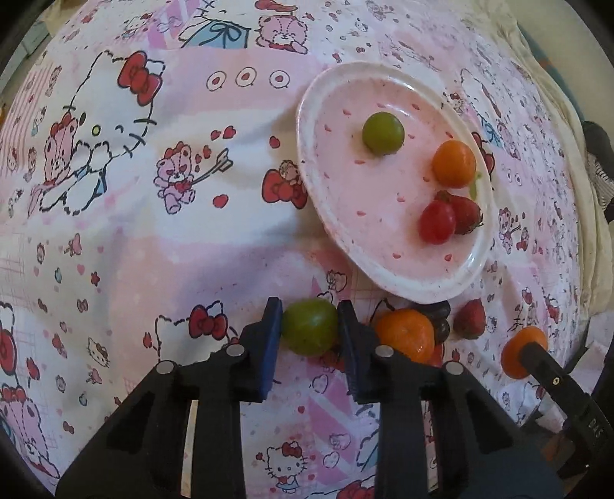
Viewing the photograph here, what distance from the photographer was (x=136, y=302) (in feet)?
0.30

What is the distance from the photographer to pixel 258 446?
9.9cm

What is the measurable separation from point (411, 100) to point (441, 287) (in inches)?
6.63

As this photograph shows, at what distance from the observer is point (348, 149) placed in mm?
159

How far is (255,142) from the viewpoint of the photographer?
0.13 m

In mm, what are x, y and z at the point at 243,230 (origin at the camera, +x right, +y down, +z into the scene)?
(-33, -8, 117)

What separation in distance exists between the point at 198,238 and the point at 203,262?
0.041 feet

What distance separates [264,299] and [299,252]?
0.108 ft

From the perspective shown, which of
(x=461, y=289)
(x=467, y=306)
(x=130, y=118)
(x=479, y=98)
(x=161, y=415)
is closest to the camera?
(x=161, y=415)

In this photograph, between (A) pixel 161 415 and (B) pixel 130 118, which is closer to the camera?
(A) pixel 161 415

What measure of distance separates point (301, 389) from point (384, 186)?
0.492ft

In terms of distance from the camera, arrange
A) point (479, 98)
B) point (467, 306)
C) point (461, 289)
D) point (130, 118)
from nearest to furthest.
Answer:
point (130, 118)
point (461, 289)
point (467, 306)
point (479, 98)

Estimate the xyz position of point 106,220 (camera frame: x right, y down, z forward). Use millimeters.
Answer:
(-106, -14, 89)

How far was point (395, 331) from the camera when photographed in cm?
12.7

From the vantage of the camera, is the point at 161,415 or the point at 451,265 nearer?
the point at 161,415

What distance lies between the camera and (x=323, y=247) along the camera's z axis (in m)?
0.14

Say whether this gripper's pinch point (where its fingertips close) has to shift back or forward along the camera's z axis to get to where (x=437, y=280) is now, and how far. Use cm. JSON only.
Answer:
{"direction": "forward", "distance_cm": 2.1}

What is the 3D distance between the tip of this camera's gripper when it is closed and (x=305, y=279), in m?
0.02

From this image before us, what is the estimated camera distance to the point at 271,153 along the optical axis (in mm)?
130

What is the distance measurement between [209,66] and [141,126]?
0.207 feet

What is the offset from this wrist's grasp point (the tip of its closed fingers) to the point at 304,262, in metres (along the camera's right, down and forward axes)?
(-0.002, -0.026, 0.003)

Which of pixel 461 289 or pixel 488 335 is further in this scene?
pixel 488 335

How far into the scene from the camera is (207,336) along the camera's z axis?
0.11m

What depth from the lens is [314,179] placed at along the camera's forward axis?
12.3cm

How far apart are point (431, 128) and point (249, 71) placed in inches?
6.75

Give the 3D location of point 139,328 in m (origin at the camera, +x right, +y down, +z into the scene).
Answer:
(-0.086, 0.042, 0.092)

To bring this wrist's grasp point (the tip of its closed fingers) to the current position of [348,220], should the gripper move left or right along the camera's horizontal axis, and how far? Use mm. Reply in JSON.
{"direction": "right", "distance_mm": 26}
